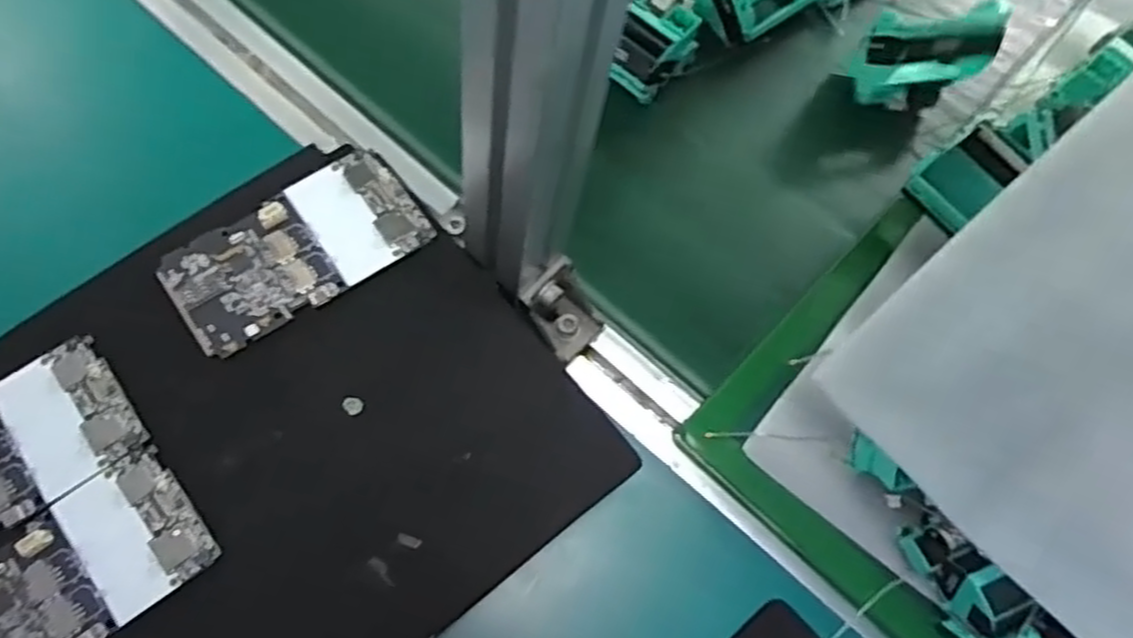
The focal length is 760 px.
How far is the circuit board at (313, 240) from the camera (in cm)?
39.1
